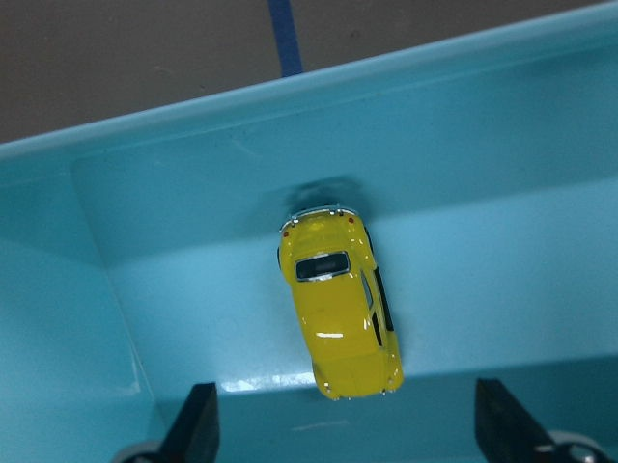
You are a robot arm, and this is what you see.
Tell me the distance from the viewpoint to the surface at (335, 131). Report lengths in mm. 217 mm.
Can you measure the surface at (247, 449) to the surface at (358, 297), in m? About 0.150 m, straight-line.
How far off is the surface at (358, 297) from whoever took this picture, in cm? 20.6 cm.
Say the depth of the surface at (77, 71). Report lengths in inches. About 9.0 in.
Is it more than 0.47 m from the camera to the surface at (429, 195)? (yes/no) No.
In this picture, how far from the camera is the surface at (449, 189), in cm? The camera is 21.9 cm from the surface at (449, 189).
